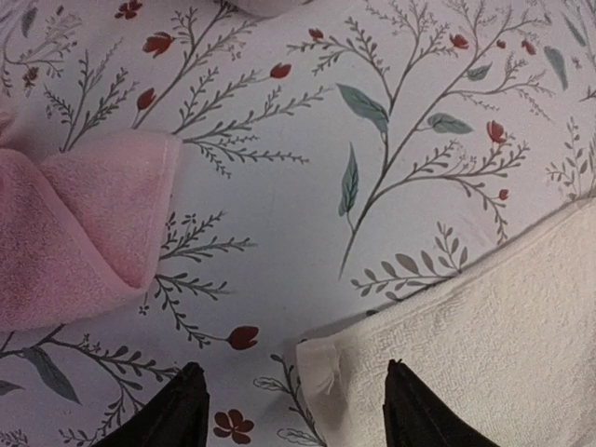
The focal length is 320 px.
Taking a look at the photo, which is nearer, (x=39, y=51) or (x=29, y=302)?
(x=29, y=302)

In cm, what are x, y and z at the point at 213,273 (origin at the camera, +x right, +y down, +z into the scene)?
(-3.1, 2.0, 11.6)

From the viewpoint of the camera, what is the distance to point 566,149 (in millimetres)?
127

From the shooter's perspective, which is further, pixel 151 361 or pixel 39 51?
pixel 39 51

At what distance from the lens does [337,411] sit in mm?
109

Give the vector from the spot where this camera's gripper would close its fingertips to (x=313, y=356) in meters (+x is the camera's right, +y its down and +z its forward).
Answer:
(0.007, 0.000, 0.018)

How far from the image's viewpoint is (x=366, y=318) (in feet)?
0.377

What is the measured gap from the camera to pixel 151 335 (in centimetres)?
11.2

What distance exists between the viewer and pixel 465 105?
0.421ft

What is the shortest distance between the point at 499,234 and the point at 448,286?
3.5cm

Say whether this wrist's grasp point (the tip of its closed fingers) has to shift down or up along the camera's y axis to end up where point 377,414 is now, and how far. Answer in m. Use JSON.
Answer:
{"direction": "down", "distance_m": 0.027}

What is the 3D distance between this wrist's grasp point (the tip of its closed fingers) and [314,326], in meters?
0.024

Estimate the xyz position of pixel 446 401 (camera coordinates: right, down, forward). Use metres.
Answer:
(0.064, 0.078, 0.109)

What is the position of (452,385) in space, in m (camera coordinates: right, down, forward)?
(0.066, 0.070, 0.110)

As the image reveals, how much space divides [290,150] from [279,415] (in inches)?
4.14

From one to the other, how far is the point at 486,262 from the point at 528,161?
0.057 metres

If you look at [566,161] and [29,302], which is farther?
[566,161]

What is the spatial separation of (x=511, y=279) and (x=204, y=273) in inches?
5.15

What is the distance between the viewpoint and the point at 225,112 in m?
0.125

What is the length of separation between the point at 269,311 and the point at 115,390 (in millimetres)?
78

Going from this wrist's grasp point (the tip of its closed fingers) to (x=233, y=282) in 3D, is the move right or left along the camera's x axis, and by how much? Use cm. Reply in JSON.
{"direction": "left", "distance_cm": 2.3}

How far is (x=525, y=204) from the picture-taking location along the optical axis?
0.122 m

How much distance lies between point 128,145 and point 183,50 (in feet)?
0.178

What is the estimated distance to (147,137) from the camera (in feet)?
0.384

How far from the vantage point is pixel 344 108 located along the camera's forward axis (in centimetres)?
12.6
